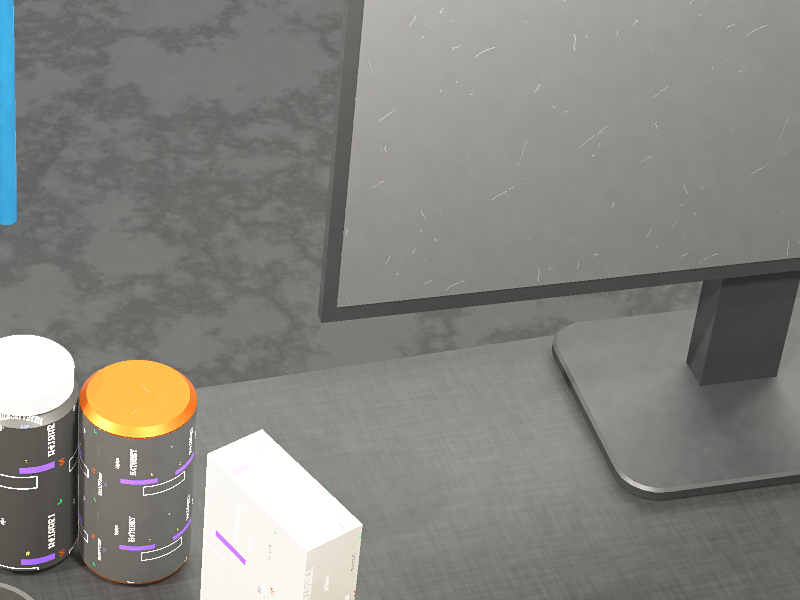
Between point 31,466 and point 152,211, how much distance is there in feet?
6.175

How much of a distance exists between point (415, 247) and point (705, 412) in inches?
9.99

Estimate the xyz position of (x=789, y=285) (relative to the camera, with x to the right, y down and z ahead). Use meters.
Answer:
(0.250, -0.009, 1.521)

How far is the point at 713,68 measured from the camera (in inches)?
54.30

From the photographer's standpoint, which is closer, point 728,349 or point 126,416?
point 126,416

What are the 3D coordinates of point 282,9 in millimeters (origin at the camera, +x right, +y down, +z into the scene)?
(-180, -444, 3627)

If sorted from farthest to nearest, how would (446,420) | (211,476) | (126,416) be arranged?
1. (446,420)
2. (126,416)
3. (211,476)

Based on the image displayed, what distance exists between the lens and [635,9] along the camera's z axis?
1.337m

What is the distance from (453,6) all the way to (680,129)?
7.07 inches

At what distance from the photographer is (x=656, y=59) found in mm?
1363

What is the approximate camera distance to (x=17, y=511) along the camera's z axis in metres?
1.347

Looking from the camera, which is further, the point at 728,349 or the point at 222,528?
the point at 728,349

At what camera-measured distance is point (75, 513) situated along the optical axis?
138.1cm

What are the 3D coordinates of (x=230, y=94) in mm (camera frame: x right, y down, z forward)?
(-245, -297, 3431)

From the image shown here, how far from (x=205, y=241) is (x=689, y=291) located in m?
0.647

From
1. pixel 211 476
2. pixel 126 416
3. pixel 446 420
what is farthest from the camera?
pixel 446 420

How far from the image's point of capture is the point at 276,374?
2.949 metres

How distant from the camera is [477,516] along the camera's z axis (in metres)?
1.455

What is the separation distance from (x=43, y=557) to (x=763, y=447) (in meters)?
0.463

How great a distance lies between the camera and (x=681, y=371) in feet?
5.139

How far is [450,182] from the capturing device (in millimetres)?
1378

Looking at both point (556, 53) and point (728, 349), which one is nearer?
point (556, 53)

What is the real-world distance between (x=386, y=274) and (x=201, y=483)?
17.8 centimetres
